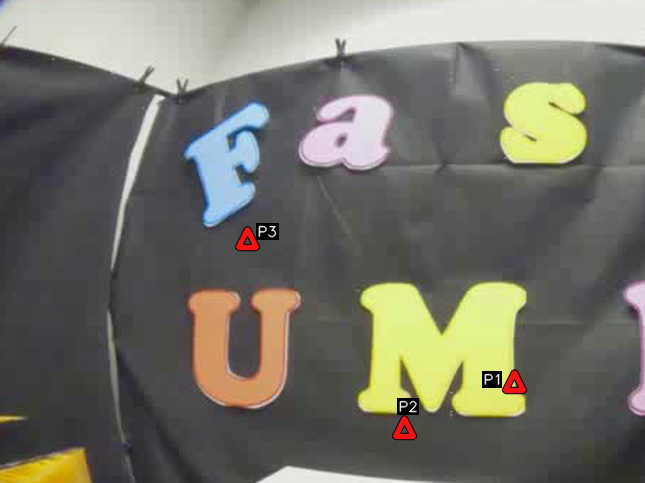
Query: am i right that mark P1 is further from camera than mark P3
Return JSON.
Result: {"answer": false}
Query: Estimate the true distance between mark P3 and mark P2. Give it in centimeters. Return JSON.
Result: {"answer_cm": 64.8}
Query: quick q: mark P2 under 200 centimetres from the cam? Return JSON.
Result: {"answer": true}
